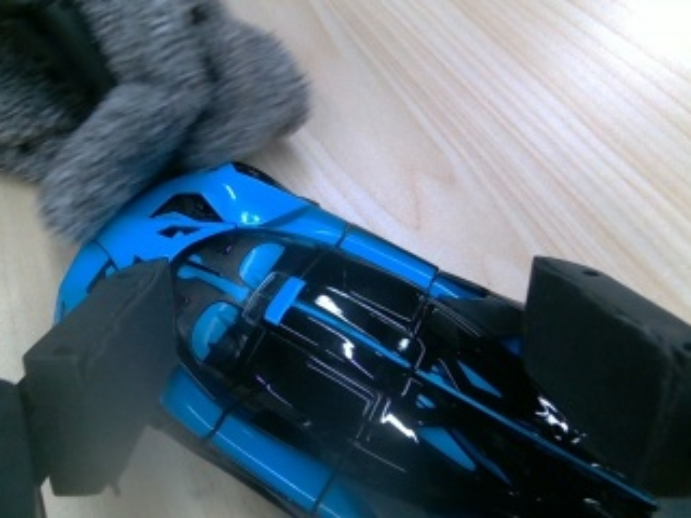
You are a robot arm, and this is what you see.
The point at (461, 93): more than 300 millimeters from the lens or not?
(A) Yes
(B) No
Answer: (B)
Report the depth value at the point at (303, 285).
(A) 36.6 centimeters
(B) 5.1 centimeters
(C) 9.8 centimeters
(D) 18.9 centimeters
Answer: (C)
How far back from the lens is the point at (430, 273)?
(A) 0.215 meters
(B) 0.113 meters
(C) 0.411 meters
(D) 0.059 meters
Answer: (B)
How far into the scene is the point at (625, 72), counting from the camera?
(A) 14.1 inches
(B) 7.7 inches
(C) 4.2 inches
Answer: (B)
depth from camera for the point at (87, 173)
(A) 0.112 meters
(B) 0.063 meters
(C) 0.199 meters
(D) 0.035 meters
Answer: (A)
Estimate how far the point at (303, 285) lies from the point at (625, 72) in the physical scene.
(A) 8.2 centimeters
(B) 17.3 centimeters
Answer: (B)
